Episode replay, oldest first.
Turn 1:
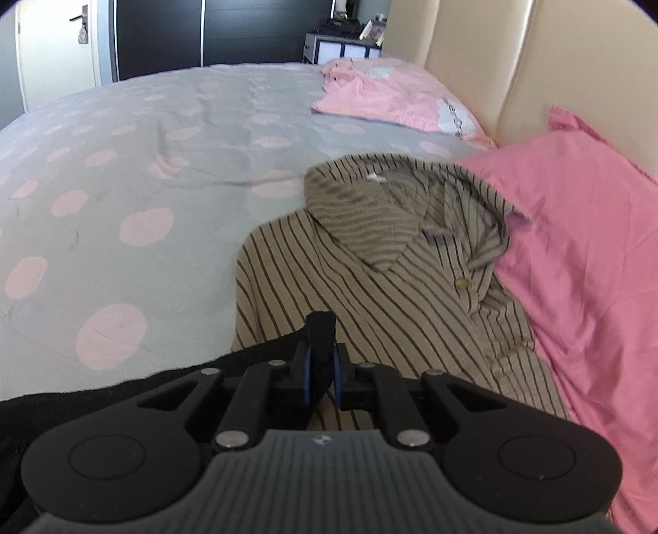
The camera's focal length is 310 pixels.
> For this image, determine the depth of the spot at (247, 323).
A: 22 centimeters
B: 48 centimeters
A
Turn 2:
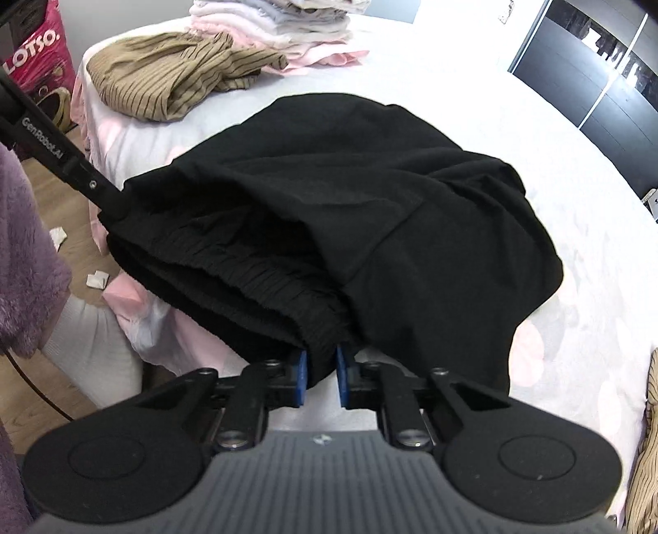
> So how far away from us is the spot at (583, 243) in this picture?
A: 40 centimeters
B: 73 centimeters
A
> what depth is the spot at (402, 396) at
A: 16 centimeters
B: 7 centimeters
B
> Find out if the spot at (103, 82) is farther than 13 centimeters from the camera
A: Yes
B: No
A
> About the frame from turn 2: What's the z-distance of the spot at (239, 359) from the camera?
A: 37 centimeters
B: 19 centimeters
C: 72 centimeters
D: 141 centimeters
B
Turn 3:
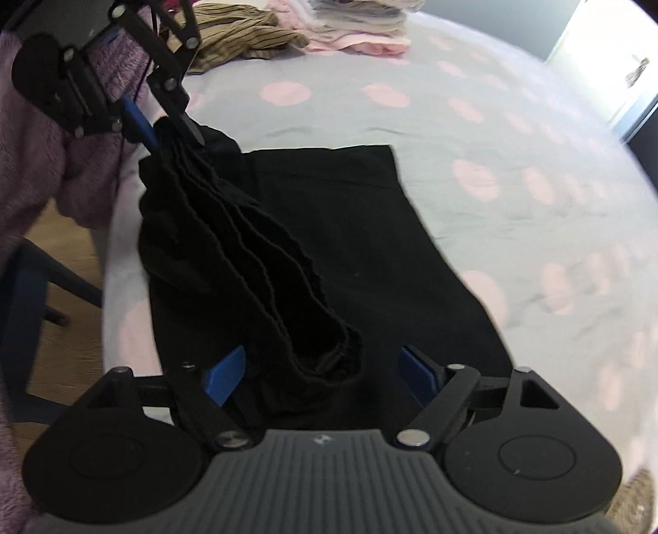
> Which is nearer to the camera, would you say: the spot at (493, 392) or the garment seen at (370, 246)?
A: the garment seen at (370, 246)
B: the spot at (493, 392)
B
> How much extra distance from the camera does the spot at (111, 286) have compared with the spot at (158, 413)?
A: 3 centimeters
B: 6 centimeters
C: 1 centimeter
B
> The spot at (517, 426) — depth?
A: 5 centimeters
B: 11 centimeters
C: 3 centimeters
A
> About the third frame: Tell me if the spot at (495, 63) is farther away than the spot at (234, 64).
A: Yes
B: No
A
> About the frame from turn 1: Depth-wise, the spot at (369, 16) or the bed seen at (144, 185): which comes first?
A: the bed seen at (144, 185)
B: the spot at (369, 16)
A
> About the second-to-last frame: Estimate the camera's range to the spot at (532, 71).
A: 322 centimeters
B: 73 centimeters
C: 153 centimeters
C
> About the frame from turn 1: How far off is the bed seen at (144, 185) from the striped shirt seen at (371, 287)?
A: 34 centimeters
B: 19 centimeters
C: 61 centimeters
A
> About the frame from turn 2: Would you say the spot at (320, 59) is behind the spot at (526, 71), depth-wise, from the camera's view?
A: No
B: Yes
A
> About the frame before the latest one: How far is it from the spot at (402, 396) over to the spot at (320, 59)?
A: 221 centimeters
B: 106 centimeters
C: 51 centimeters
C
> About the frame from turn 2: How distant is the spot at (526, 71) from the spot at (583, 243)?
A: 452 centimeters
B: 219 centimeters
B
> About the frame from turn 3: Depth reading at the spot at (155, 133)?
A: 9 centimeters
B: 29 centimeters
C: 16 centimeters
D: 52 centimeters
C
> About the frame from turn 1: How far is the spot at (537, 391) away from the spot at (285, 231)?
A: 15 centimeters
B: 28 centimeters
B
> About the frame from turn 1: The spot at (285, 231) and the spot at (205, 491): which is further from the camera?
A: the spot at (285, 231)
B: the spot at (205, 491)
A
